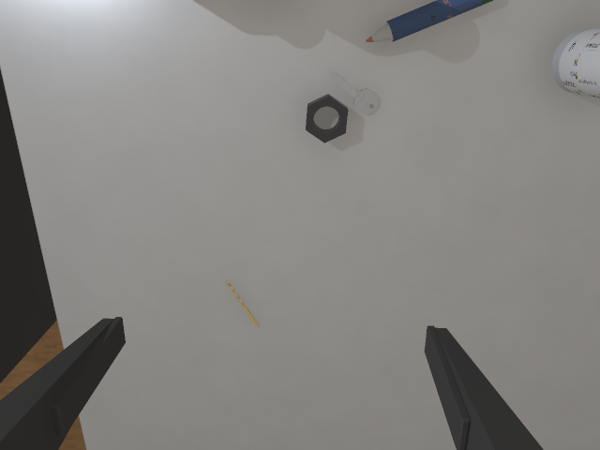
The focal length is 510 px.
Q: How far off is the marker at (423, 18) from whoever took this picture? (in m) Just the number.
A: 0.447
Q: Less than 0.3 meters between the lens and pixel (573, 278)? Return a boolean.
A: False
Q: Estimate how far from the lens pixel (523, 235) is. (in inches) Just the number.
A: 21.1
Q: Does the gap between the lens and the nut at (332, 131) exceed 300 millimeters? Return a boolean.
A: True
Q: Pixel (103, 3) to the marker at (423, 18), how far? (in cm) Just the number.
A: 29.1
